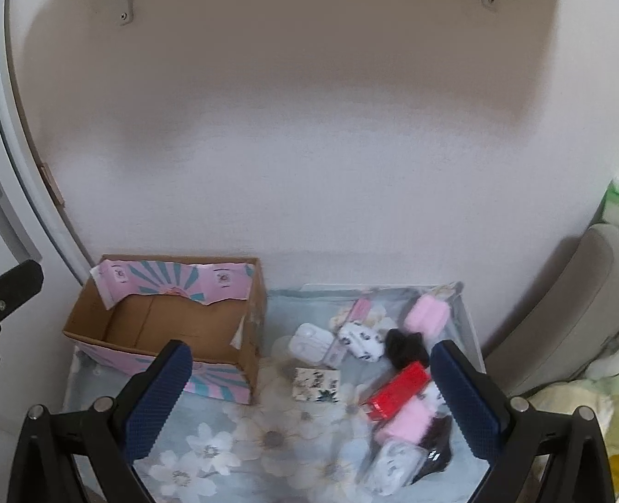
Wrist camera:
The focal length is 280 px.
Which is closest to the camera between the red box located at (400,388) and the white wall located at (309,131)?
the white wall
